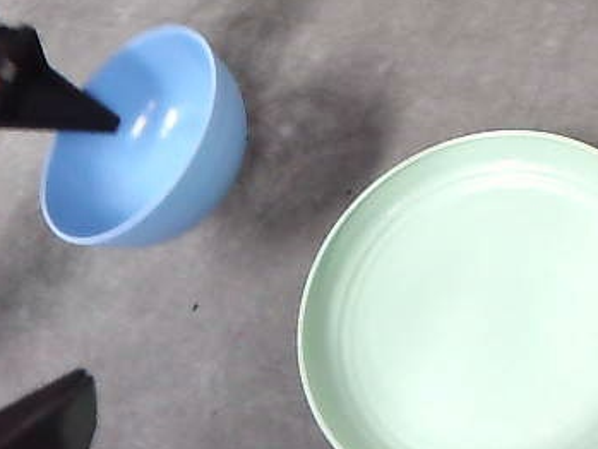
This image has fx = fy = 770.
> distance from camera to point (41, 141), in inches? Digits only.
26.1
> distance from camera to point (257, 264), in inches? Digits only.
19.2
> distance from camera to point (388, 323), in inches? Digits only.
16.4
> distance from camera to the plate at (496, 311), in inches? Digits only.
15.4
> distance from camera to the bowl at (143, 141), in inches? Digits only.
20.4
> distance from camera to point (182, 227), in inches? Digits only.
17.7
